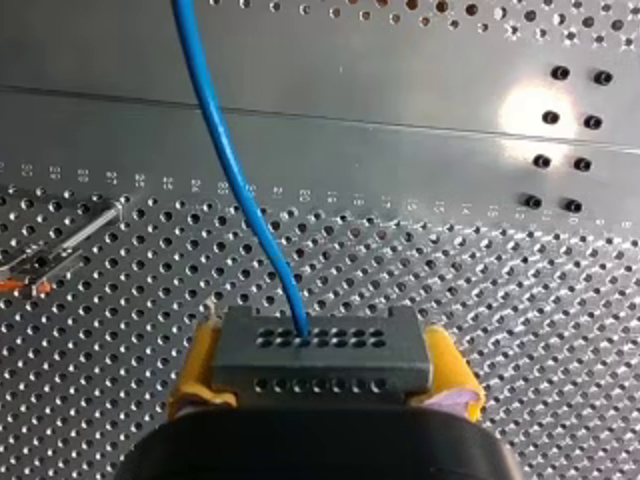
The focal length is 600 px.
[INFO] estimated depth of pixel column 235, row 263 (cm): 45.6
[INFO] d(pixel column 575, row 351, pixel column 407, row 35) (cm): 27.7
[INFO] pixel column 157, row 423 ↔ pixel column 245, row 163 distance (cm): 22.8
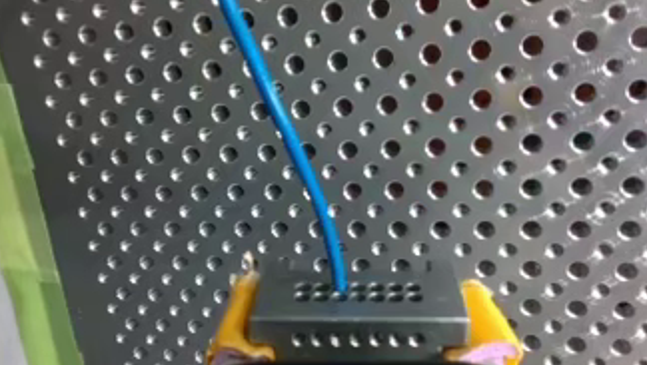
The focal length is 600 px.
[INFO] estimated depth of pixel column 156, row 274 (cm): 33.3
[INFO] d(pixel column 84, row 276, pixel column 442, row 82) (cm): 22.9
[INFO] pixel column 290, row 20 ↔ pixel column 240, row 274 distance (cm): 13.2
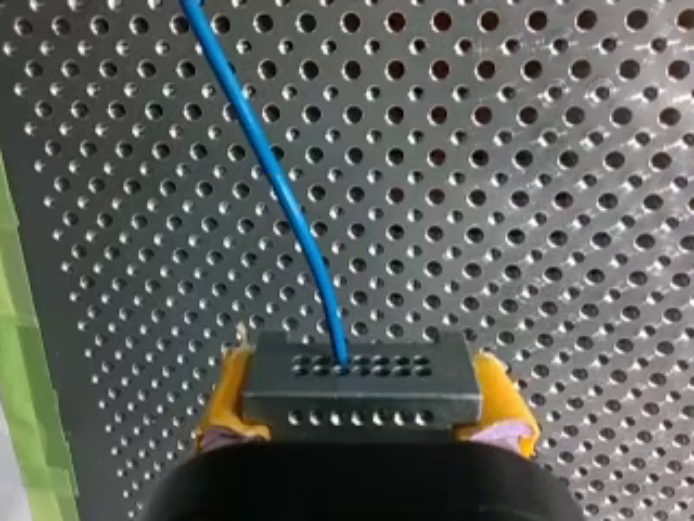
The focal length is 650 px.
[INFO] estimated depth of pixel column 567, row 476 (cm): 38.9
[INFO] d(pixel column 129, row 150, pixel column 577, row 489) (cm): 32.4
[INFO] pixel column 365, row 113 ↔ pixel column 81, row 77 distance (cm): 14.2
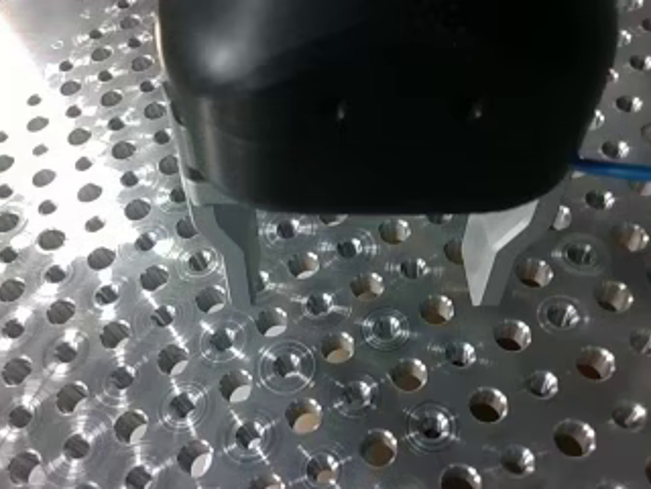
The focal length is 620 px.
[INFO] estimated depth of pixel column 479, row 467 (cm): 14.2
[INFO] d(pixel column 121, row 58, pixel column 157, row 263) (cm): 10.3
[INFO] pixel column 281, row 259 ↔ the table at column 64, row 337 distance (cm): 6.6
